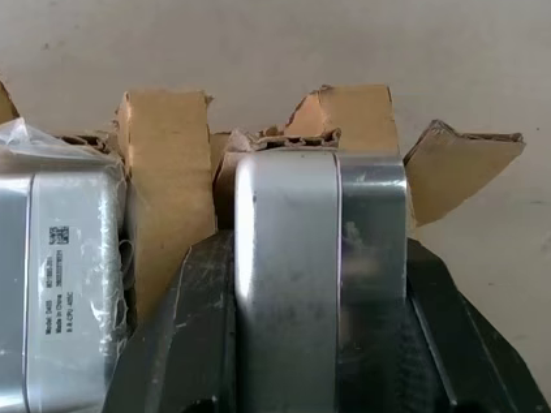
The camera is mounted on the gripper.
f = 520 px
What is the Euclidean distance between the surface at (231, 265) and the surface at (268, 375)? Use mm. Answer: 18 millimeters
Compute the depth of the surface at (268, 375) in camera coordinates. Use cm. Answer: 7.0 centimeters
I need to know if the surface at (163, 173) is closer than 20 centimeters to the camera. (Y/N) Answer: Y
